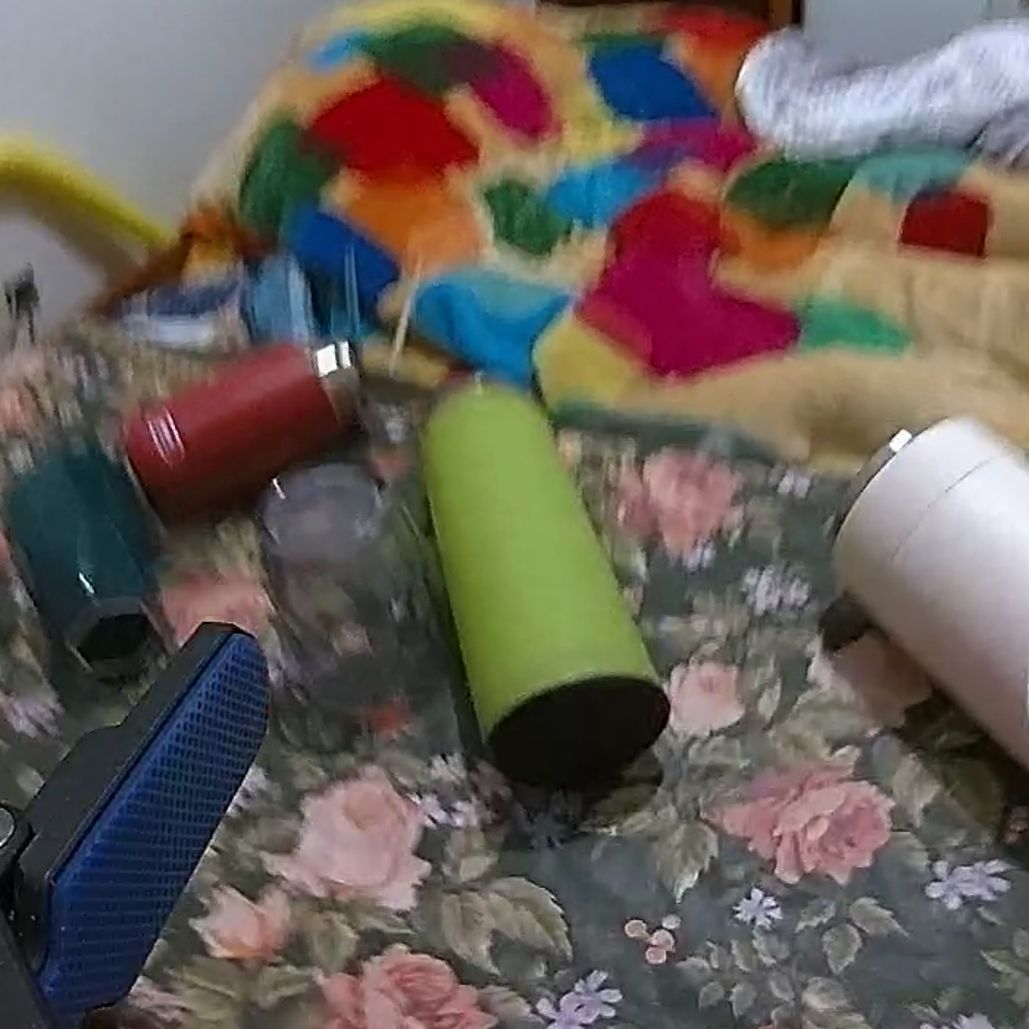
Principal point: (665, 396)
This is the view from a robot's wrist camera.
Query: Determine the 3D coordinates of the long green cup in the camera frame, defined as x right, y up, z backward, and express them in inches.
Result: [-1.0, -3.6, -11.2]
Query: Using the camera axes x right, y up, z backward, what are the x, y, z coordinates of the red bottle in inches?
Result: [-8.2, -1.1, -16.3]
